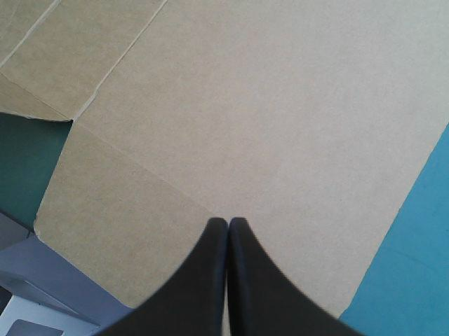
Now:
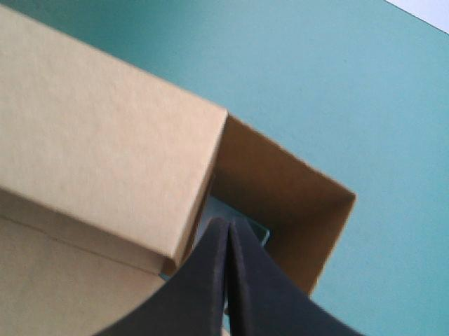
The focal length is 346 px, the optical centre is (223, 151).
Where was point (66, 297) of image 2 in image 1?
[195, 69]
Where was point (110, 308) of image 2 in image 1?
[238, 82]
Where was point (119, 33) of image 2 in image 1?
out of view
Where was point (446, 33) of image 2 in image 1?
out of view
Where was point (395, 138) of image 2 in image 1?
out of view
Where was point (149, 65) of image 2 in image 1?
out of view
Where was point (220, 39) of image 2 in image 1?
out of view
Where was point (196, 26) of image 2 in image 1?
out of view
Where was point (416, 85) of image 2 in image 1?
out of view
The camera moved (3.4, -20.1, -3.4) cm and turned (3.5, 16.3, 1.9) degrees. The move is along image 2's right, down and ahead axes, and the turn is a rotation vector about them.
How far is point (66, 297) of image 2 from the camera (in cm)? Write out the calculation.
In image 1: (195, 69)
Lens distortion: small
With the camera's turn undone = (195, 69) rotated by (-3.5, -16.3, -1.9) degrees = (89, 89)
Shift in y = 89 - 297 = -208 px
Pixels from centre = 89 - 151 = -62 px
Depth = (focal length * move down - pixels from centre * move ahead) / shift = (346 * (-20.1) - (-62) * (-3.4)) / (-208) = (-6954.6 - 210.8) / (-208) = -7165.4 / (-208) = 34.4 cm
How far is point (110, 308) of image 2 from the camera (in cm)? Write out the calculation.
In image 1: (238, 82)
Lens distortion: small
With the camera's turn undone = (238, 82) rotated by (-3.5, -16.3, -1.9) degrees = (136, 103)
Shift in y = 103 - 308 = -205 px
Pixels from centre = 103 - 151 = -48 px
Depth = (focal length * move down - pixels from centre * move ahead) / shift = (346 * (-20.1) - (-48) * (-3.4)) / (-205) = (-6954.6 - 163.2) / (-205) = -7117.8 / (-205) = 34.7 cm
